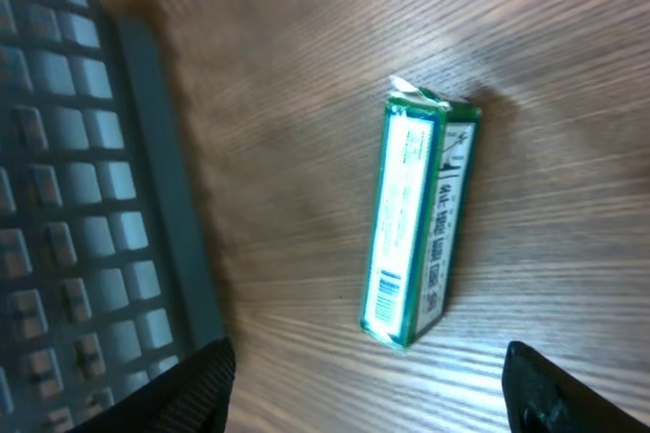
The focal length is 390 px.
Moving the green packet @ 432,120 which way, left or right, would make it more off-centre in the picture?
Right

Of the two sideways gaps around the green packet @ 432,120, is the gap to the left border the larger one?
Yes

